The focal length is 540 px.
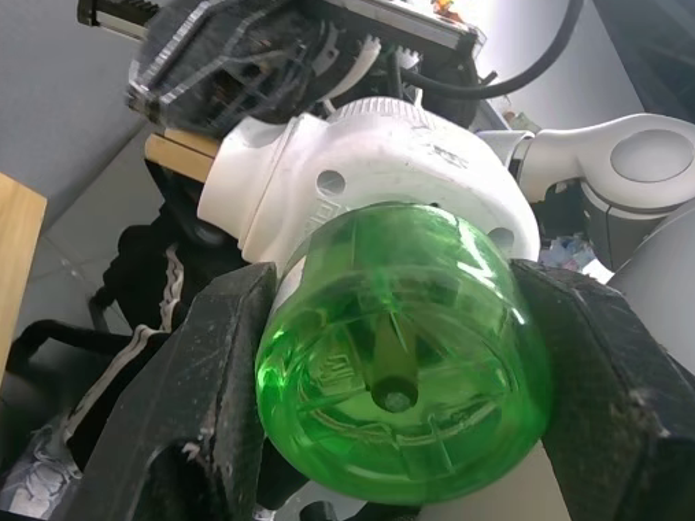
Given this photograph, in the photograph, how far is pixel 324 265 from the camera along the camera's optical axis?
0.08 metres

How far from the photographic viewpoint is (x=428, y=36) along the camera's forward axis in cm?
16.2

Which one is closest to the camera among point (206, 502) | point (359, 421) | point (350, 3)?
point (206, 502)

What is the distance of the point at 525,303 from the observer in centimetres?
8.5

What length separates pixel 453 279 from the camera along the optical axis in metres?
0.07

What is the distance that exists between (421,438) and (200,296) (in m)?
0.04

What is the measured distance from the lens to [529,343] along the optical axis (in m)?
0.08

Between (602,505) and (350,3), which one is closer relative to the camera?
(602,505)

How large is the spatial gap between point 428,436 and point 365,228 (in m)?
0.03

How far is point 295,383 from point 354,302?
0.01m

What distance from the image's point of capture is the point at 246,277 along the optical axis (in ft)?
0.29

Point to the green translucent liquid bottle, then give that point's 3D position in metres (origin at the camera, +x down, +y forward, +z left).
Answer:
(403,351), at (0.012, 0.075, -0.008)

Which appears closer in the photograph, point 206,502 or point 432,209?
point 206,502

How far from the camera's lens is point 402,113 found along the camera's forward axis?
0.379ft

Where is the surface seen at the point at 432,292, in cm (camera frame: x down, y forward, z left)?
(0.4, 7.4, -1.1)

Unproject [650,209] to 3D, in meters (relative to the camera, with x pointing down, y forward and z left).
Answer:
(-0.027, 0.277, -0.156)

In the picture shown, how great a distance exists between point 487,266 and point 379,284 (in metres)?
0.02

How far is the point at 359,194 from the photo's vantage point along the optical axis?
102 mm
